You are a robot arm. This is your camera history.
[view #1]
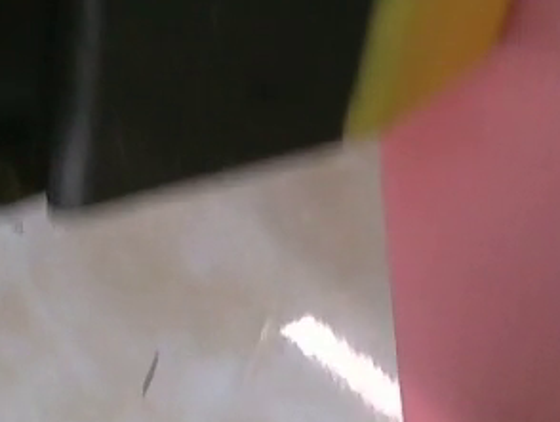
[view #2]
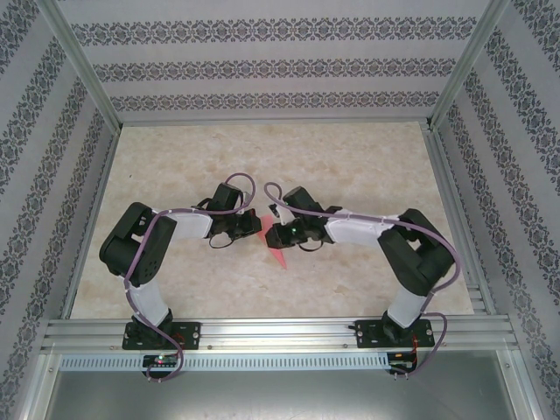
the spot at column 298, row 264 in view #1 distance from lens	5.4in
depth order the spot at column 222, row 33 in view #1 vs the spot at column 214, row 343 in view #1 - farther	The spot at column 214, row 343 in view #1
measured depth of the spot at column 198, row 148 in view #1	3.1in
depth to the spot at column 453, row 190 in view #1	4.7in
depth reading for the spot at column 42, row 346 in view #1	7.0in
